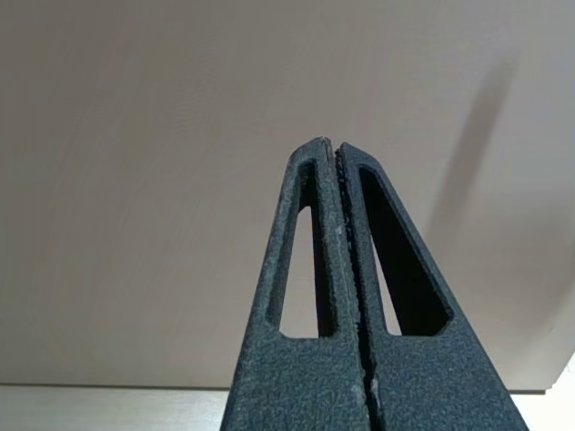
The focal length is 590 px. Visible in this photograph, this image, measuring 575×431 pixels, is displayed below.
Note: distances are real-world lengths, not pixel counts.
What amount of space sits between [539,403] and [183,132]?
0.676 meters

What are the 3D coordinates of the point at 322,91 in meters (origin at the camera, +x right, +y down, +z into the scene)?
(0.030, -0.113, 0.533)

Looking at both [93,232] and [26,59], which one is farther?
[93,232]

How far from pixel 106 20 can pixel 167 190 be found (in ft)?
0.625

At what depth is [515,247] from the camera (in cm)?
68.1

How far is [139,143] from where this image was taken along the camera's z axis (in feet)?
1.867

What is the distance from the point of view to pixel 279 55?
508 millimetres

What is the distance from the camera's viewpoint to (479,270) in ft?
2.316

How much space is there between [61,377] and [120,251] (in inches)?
11.44

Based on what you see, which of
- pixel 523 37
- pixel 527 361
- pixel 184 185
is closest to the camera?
pixel 523 37

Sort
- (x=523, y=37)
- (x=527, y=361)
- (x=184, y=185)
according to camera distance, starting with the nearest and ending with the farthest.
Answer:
(x=523, y=37), (x=184, y=185), (x=527, y=361)

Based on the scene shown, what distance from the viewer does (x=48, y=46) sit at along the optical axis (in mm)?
498

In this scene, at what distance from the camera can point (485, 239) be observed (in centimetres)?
67.0

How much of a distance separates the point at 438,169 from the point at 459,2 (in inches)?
7.00

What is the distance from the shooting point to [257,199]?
2.040ft

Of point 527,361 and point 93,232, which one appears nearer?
point 93,232

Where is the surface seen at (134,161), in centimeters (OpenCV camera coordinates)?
(-15.5, -5.4, 58.5)

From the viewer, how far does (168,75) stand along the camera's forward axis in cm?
51.9

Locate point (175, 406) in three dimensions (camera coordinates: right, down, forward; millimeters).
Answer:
(-163, 273, 853)

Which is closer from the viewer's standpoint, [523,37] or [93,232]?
[523,37]

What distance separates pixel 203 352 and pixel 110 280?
6.98 inches

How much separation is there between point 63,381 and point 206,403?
0.209 meters

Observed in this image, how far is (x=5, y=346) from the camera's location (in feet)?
2.606
